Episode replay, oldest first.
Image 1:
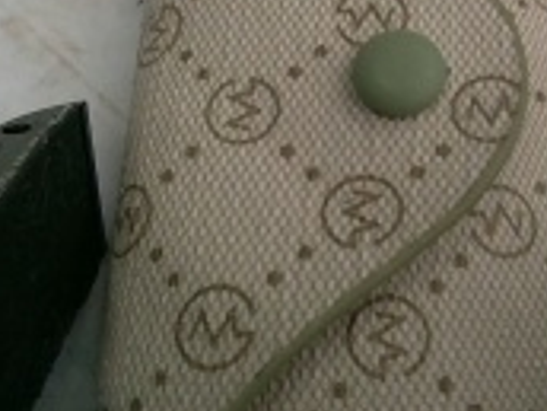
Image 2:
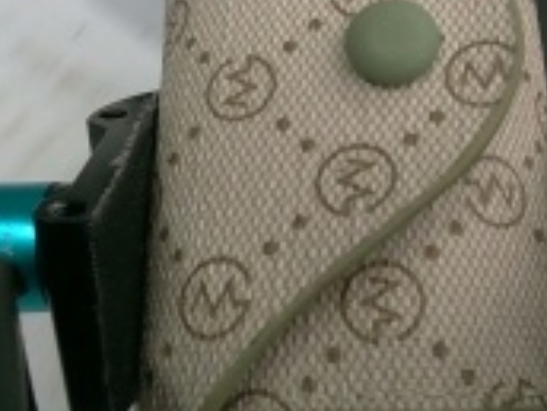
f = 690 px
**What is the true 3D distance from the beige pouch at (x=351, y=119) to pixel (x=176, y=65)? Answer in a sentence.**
The estimated distance from pixel (x=176, y=65) to the beige pouch at (x=351, y=119) is 2.7cm.

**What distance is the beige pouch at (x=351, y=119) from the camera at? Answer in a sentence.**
From where the picture was taken, the beige pouch at (x=351, y=119) is about 9.0cm away.

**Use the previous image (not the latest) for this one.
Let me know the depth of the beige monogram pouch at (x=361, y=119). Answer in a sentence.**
Looking through the camera, the beige monogram pouch at (x=361, y=119) is about 7.4cm away.

